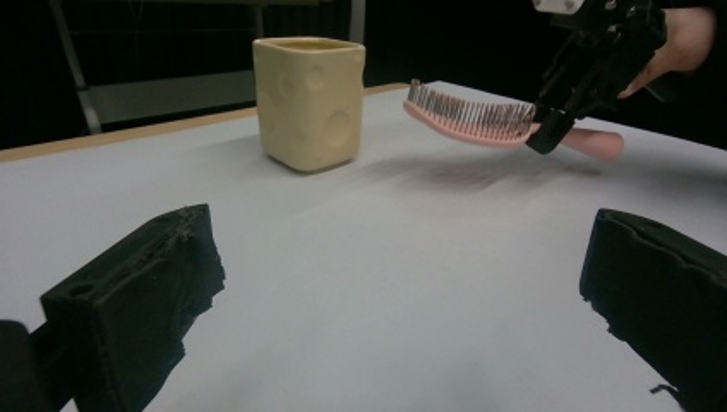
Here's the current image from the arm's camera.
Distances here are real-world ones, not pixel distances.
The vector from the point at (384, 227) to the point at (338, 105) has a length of 123 millimetres.
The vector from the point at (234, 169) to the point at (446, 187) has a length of 203 millimetres.
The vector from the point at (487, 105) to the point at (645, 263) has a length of 280 millimetres.
